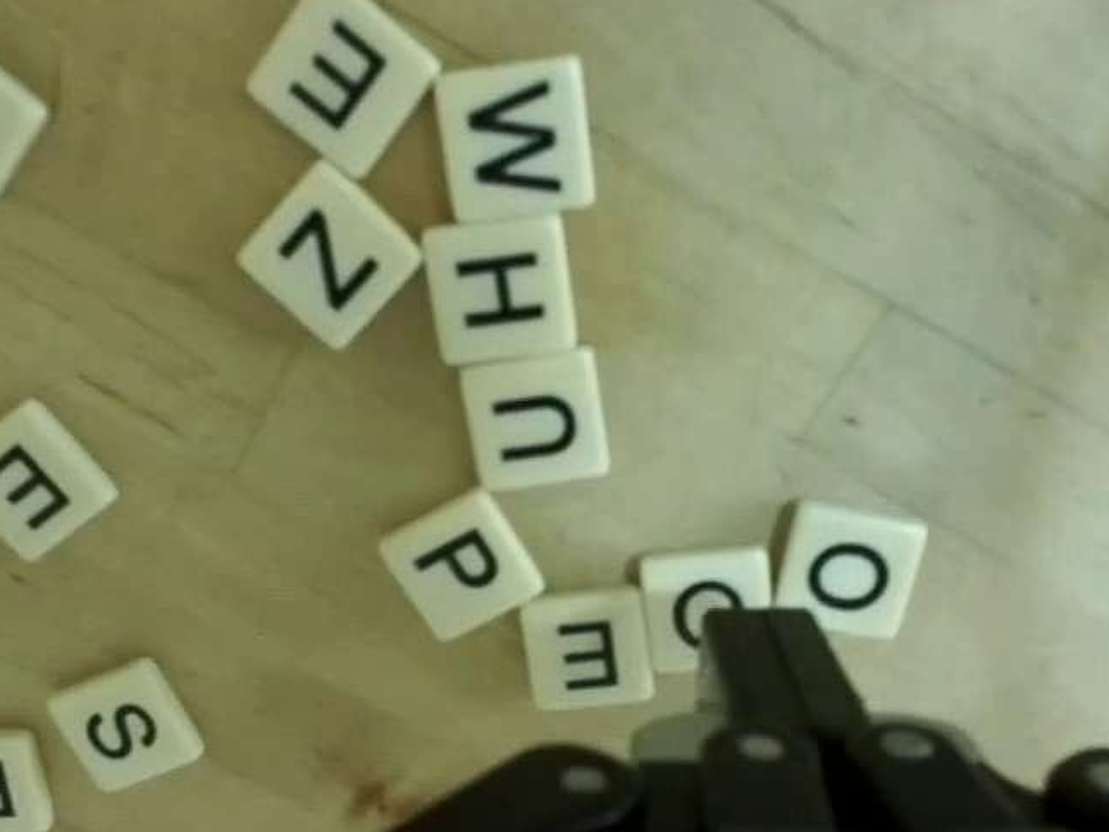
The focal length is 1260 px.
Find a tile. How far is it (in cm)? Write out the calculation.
Position in the image: (343, 74)
Opposite edges: (281, 29), (405, 122)
Apparent size = √((405 − 281)² + (122 − 29)²) = 155 px
Physical size ≈ 1.9 cm
Depth = focal length × physical size / apparent size = 1260 × 1.9 / 155 = 15.4 cm
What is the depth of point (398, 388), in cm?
18.1
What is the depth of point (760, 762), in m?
0.12
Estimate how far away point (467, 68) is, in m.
0.16
